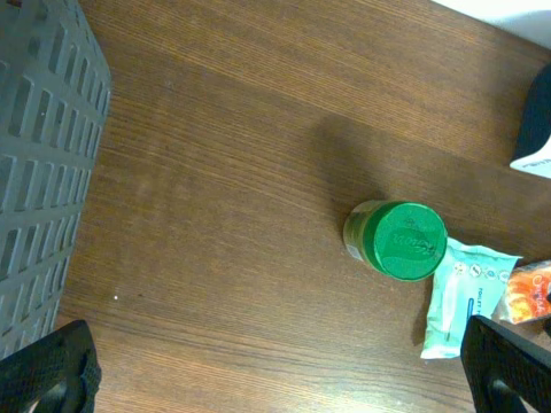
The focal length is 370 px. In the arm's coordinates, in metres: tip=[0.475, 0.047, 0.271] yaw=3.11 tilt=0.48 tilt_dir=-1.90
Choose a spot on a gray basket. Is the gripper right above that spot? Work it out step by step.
Gray basket: at (13, 91)
Spot straight below the gripper: (237, 241)
Gap right in the image ~ -0.108 m
Gap up in the image ~ 0.085 m
Image right, in the arm's axes = (cos(yaw), sin(yaw)) = (cos(3.11), sin(3.11)) = (-1.000, 0.032)
Image up, in the arm's axes = (-sin(yaw), cos(yaw)) = (-0.032, -1.000)
Move = gap right * image right + gap up * image up = -0.108 * (-1.000, 0.032) + 0.085 * (-0.032, -1.000) = (0.105, -0.088) m
New position = tip + move = (0.475, 0.047) + (0.105, -0.088) = (0.580, -0.041) m
Length of the move = sqrt(0.105**2 + (-0.088)**2) = 0.137 m
Lined up (within 0.02 m)? 0.137 >= 0.02, so no
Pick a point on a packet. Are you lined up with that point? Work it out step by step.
Packet: at (475, 269)
Spot straight below the gripper: (237, 241)
Gap right in the image ~ 0.241 m
Gap up in the image ~ -0.025 m
Image right, in the arm's axes = (cos(yaw), sin(yaw)) = (cos(3.11), sin(3.11)) = (-1.000, 0.032)
Image up, in the arm's axes = (-sin(yaw), cos(yaw)) = (-0.032, -1.000)
Move = gap right * image right + gap up * image up = 0.241 * (-1.000, 0.032) + (-0.025) * (-0.032, -1.000) = (-0.240, 0.033) m
New position = tip + move = (0.475, 0.047) + (-0.240, 0.033) = (0.235, 0.080) m
Length of the move = sqrt((-0.240)**2 + 0.033**2) = 0.242 m
Lined up (within 0.02 m)? 0.242 >= 0.02, so no
